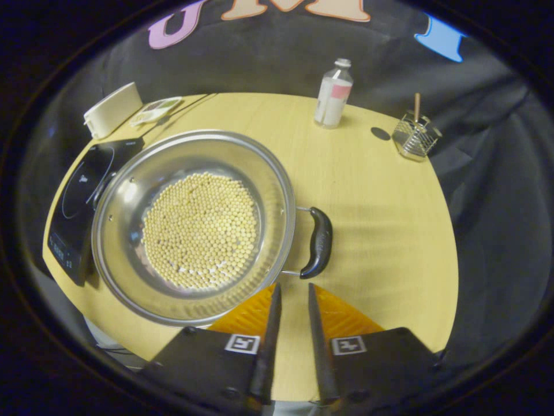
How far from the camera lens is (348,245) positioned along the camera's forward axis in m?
0.244

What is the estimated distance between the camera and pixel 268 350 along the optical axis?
0.058 m

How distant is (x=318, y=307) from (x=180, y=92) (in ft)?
2.560

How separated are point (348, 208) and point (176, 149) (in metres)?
0.290

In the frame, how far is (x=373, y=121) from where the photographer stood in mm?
427

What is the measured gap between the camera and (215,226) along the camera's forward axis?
0.256 meters

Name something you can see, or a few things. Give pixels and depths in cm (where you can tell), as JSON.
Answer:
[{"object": "small dish", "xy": [156, 110]}, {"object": "induction cooktop", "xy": [76, 196]}, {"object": "yellow table", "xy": [378, 219], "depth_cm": 26.6}, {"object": "wire basket", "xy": [416, 137]}, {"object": "white toaster", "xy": [112, 108]}, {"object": "bottle", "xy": [332, 95], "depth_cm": 29.7}]

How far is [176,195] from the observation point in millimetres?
272

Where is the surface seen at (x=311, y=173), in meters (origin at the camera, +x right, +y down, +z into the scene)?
(0.059, -0.069, 0.312)

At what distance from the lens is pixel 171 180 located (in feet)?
0.902

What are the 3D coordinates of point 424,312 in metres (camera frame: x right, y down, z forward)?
(0.228, 0.190, 0.178)

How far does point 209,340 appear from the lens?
2.33 inches

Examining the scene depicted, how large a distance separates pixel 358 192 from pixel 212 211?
0.239 meters

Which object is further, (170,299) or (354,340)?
(170,299)

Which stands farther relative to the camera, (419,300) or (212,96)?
(212,96)

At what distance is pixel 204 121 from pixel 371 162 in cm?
41.8

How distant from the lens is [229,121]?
1.314 feet

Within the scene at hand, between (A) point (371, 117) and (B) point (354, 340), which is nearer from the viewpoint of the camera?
(B) point (354, 340)
